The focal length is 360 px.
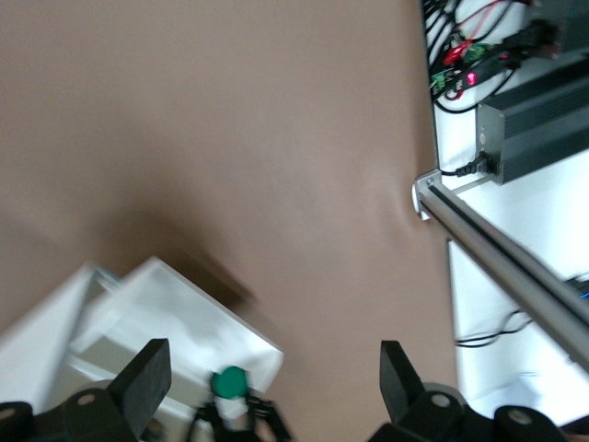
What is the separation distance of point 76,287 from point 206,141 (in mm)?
252

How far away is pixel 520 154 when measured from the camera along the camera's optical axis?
49.8 centimetres

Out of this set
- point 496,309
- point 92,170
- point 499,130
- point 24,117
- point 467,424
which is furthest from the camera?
point 496,309

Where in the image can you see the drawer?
(176, 314)

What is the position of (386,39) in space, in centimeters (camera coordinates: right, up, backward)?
(10.7, 22.5, -42.9)

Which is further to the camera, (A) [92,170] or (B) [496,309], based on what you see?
(B) [496,309]

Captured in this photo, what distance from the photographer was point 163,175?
0.461m

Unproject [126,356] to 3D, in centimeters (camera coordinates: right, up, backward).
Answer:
(-23.9, -18.5, -49.6)

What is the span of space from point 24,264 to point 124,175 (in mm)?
198

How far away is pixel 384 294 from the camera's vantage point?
0.680 metres

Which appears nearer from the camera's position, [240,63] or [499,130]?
[240,63]

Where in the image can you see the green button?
(228,379)

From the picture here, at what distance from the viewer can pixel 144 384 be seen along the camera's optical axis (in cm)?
12.6

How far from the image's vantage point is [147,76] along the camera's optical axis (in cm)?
39.6

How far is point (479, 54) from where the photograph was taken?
17.63 inches

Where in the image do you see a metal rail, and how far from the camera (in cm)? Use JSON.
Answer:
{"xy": [497, 267], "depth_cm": 37.2}

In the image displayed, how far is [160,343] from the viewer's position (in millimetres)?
143

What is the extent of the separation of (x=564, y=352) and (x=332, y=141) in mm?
340

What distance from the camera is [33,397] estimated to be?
1.101ft

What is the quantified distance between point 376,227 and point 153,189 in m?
0.345
